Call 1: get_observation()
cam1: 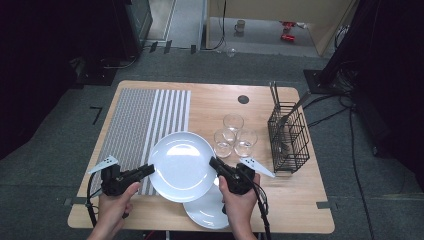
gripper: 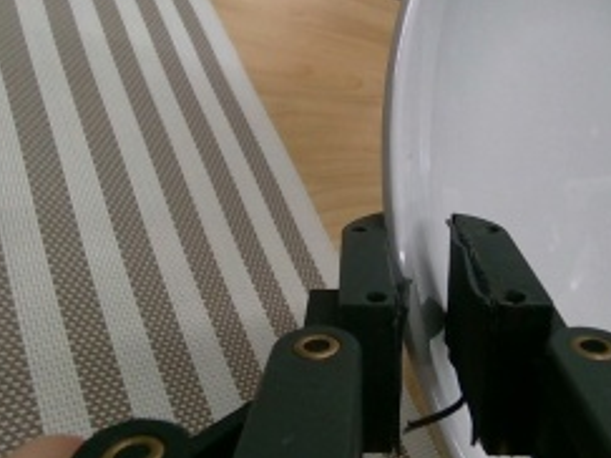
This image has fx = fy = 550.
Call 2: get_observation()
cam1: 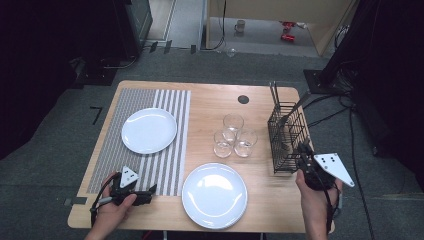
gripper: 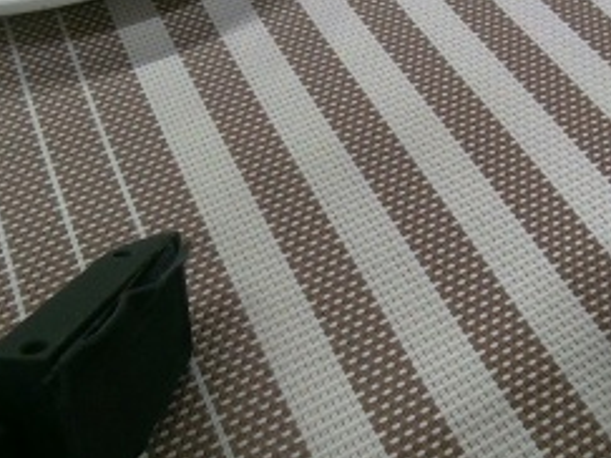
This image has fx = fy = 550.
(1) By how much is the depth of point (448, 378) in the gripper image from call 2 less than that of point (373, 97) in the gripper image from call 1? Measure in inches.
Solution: 10.6 inches
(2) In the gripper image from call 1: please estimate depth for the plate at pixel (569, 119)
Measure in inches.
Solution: around 6.9 inches
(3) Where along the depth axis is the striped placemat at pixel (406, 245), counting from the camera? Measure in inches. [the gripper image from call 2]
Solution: around 4.2 inches
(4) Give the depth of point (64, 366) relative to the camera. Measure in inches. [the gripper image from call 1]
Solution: around 6.4 inches
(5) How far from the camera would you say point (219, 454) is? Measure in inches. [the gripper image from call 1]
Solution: around 2.6 inches
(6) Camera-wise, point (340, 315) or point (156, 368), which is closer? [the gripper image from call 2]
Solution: point (156, 368)
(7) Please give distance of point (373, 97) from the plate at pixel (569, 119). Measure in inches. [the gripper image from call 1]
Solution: around 7.8 inches
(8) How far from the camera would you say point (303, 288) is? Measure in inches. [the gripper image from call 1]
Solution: around 8.9 inches
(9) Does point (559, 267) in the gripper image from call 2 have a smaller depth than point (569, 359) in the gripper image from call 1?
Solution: nope
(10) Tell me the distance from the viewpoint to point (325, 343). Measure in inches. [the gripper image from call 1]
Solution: around 2.8 inches
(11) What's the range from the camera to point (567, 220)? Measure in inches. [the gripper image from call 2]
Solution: around 4.2 inches
